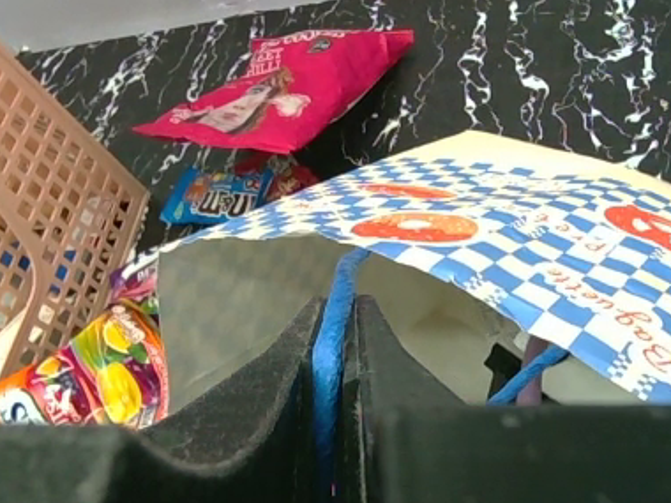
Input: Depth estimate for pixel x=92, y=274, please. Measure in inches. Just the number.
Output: 26.5
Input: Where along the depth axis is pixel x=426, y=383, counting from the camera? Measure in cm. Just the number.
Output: 9.4
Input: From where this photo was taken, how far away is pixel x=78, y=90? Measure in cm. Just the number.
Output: 92.2
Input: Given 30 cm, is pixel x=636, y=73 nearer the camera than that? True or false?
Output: false
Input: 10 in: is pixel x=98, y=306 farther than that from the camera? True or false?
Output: true
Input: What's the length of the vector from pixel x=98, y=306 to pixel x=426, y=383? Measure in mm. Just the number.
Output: 631
